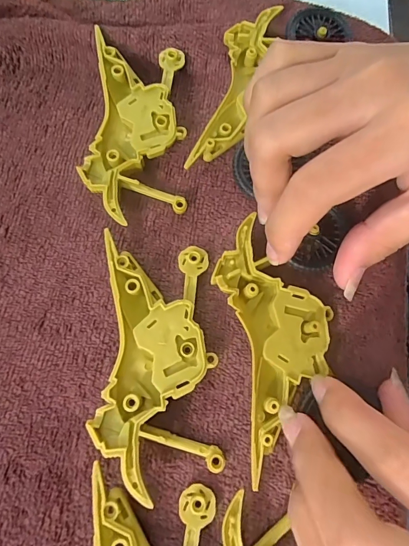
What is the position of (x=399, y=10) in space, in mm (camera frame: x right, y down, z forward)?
(445, -598, 802)

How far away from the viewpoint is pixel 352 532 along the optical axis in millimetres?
104

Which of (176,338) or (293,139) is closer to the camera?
(293,139)

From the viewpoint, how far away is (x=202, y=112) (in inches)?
7.98

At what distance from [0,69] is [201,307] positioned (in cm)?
17.8

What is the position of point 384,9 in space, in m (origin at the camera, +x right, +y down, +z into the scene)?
(0.113, -0.166, 0.221)

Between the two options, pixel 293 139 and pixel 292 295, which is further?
pixel 292 295

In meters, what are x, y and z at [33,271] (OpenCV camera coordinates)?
(-0.082, -0.001, 0.182)

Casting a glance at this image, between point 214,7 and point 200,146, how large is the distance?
9.7 cm

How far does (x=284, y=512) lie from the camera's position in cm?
15.9

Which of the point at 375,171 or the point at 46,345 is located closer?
the point at 375,171

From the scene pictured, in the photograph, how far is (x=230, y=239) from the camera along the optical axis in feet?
0.613

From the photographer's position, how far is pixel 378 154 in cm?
12.0

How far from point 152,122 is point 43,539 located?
0.611ft

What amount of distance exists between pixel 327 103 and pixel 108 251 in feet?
0.362

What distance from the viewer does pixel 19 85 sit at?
205mm

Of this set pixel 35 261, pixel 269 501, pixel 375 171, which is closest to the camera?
pixel 375 171

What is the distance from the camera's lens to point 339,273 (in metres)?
0.168

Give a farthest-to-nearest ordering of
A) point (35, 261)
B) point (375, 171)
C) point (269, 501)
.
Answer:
point (35, 261)
point (269, 501)
point (375, 171)

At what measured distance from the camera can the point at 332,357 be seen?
0.172 metres

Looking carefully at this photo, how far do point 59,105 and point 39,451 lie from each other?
0.564 ft

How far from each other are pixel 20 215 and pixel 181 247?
0.081 meters

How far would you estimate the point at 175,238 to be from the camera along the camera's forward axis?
18.6 cm
